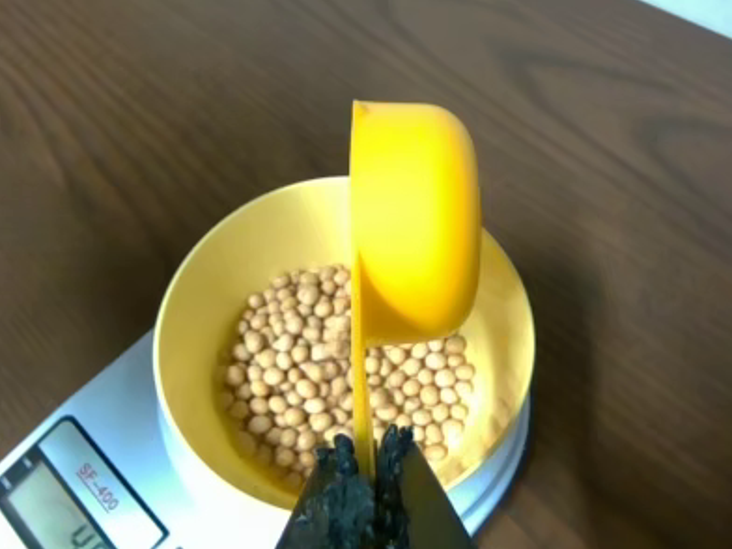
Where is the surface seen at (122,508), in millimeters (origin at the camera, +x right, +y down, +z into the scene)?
(-91, 87, 222)

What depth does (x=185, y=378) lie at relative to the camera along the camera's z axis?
19.5 cm

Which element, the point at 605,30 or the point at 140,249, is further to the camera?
the point at 605,30

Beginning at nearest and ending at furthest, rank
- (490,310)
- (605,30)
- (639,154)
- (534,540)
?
(490,310)
(534,540)
(639,154)
(605,30)

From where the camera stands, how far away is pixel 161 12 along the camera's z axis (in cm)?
41.6

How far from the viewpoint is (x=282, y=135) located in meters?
0.351

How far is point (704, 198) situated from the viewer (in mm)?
319

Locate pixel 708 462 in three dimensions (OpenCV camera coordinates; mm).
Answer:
(140, 77, 247)

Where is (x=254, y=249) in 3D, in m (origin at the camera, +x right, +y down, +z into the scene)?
(-0.041, -0.009, 0.222)

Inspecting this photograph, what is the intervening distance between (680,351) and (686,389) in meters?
0.018

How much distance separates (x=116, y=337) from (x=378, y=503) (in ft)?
0.773

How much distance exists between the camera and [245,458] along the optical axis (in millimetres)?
196

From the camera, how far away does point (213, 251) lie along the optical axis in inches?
8.32

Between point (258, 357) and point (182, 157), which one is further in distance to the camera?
point (182, 157)

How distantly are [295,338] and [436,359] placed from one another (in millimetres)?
52

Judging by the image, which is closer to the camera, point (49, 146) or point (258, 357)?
point (258, 357)

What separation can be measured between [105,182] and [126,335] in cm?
10.0

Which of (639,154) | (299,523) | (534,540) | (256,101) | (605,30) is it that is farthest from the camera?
(605,30)

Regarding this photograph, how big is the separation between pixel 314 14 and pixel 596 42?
185 millimetres

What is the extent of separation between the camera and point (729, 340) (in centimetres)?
27.6

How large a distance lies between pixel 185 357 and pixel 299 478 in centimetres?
5.4

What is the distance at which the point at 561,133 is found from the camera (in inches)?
13.62

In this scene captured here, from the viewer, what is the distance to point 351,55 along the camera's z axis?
387 mm
